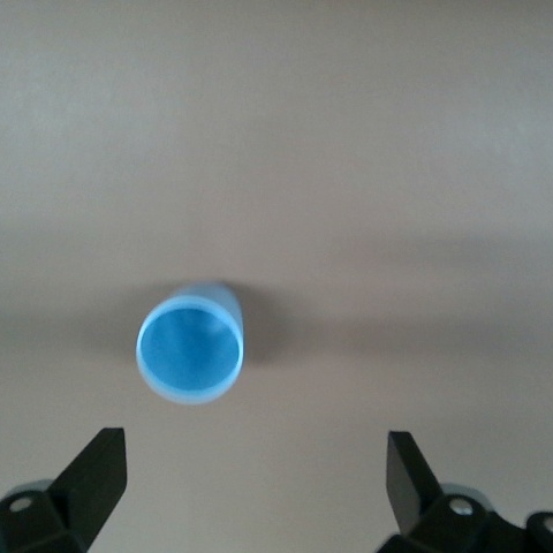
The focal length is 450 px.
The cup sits 27 cm from the gripper's fingertips.
